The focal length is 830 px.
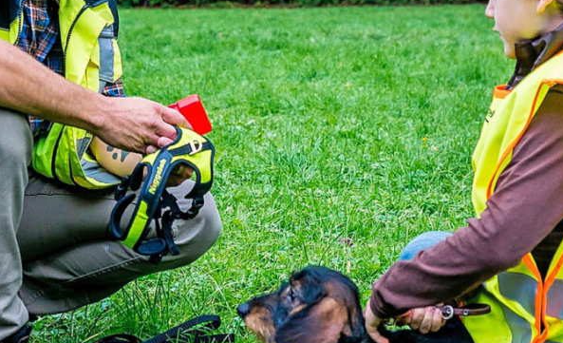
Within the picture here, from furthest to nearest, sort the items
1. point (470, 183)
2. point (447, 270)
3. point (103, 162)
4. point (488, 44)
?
point (488, 44)
point (470, 183)
point (103, 162)
point (447, 270)

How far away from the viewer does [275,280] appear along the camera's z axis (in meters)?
3.67

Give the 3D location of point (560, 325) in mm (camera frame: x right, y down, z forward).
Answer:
(747, 412, 2228)

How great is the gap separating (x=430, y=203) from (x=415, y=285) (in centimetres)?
245

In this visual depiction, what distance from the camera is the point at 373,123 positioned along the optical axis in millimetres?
6253

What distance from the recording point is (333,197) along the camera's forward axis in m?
4.72

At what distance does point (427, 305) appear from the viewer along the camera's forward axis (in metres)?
2.27

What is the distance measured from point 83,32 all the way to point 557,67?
5.50ft

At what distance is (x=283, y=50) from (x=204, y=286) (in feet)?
22.7

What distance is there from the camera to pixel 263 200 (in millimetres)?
4659

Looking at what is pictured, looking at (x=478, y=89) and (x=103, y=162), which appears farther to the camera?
(x=478, y=89)

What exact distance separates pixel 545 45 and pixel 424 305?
2.53ft

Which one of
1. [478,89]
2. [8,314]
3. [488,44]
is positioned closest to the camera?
[8,314]

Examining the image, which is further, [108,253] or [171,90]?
[171,90]

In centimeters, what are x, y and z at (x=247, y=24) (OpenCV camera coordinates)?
(-61, -265, 1493)

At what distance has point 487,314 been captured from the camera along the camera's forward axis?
2.44 meters

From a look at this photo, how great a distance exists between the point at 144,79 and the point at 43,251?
5483 millimetres

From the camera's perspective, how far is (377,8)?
22.8 m

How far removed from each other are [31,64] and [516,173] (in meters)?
1.40

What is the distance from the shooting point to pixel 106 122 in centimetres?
258

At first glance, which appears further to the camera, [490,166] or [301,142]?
[301,142]

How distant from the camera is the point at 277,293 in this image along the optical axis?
260 cm

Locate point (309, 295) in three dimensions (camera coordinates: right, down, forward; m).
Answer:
(0.09, 0.37, 2.53)
